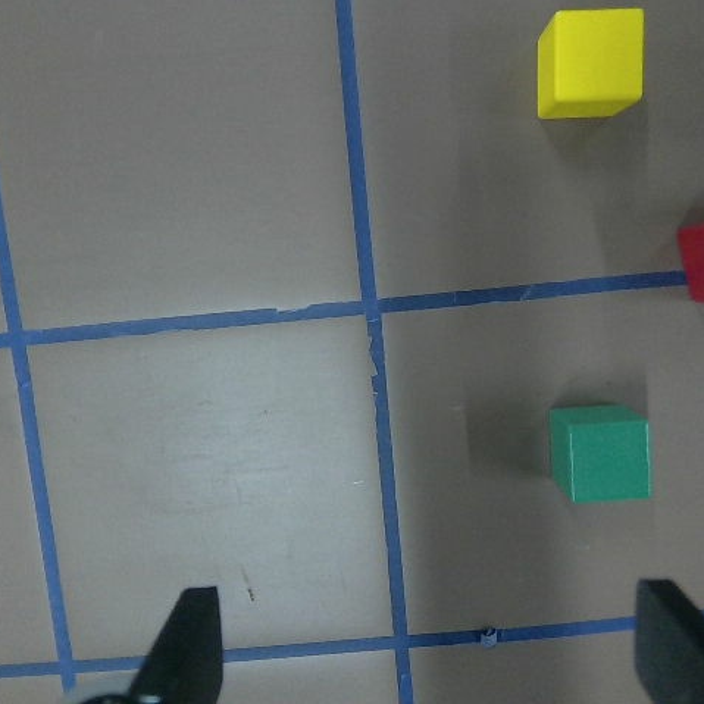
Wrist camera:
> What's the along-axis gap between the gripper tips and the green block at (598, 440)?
9.9 inches.
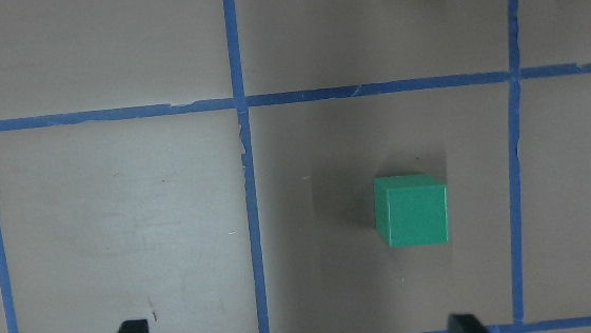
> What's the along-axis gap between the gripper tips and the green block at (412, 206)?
9.3 inches.
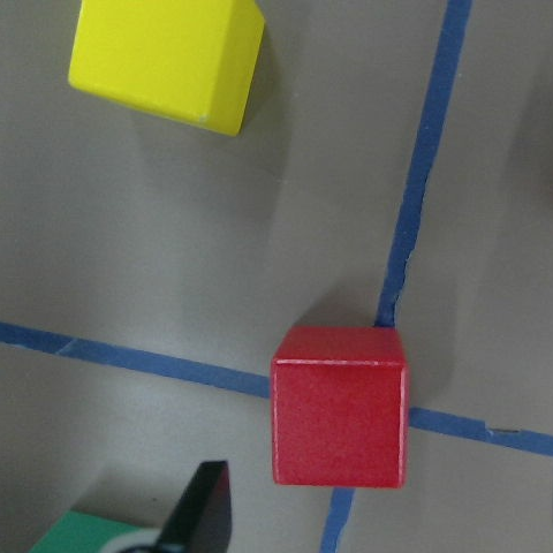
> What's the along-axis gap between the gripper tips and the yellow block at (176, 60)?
1.1 inches.
